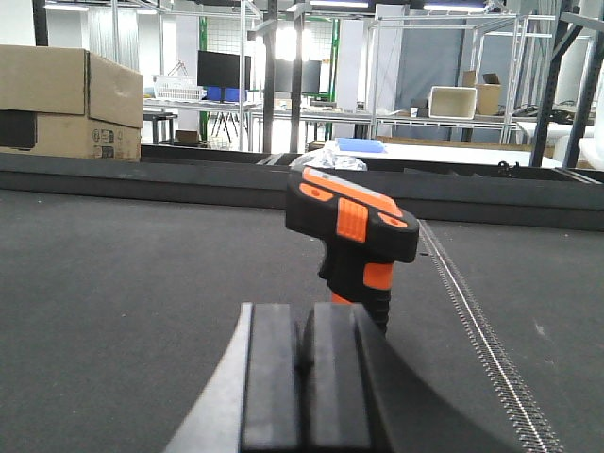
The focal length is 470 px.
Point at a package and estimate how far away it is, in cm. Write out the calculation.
Pixel: (70, 103)
Edges: (67, 156), (73, 49)
Apparent size = sqrt((73 - 67)**2 + (156 - 49)**2) = 107 px
Actual size ~ 21.4 cm
Depth = focal length * actual size / apparent size = 470 * 21.4 / 107 = 94.0 cm
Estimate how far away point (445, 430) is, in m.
0.073
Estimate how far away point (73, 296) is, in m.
0.533
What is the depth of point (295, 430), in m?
0.077
